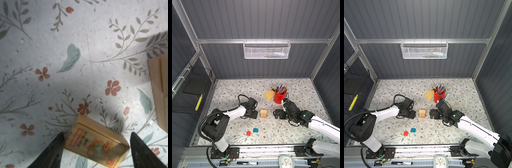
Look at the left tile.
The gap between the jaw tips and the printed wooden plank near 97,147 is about 8 mm.
